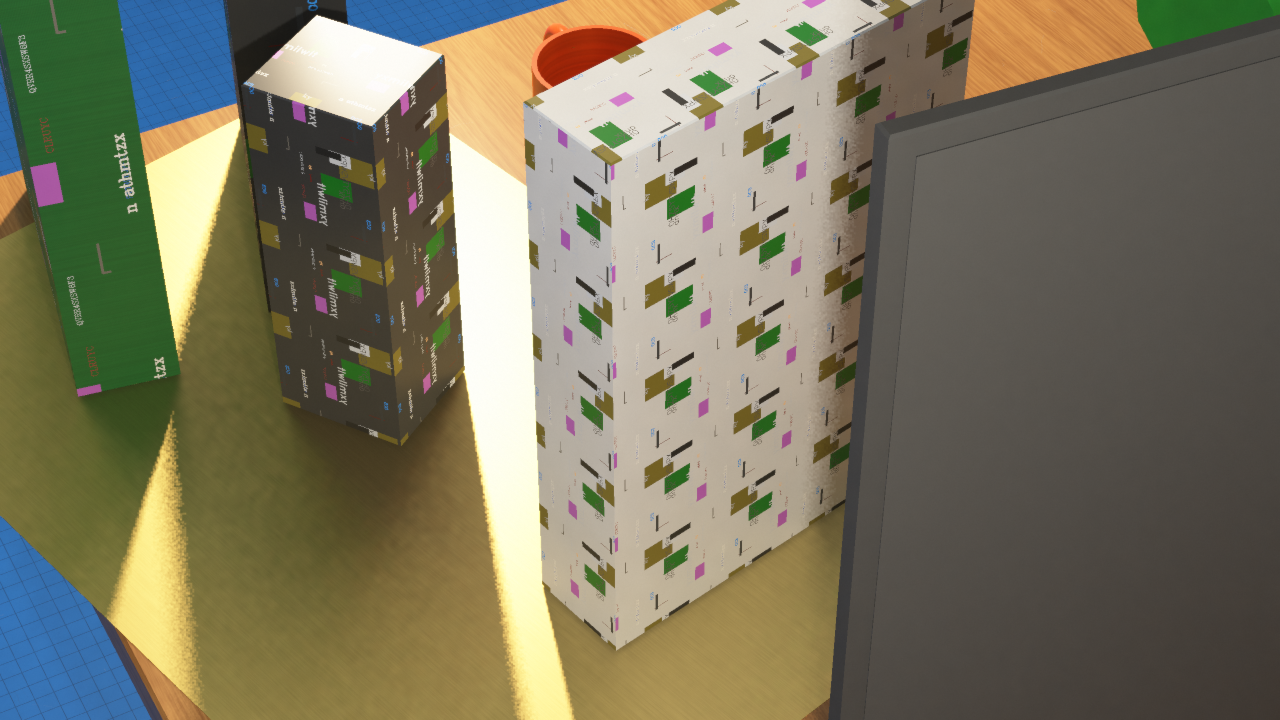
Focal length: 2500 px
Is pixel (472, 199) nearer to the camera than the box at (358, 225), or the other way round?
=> the box at (358, 225)
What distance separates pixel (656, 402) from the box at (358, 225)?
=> 0.19 m
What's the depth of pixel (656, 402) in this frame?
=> 1.10 m
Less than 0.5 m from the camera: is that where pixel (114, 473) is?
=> no
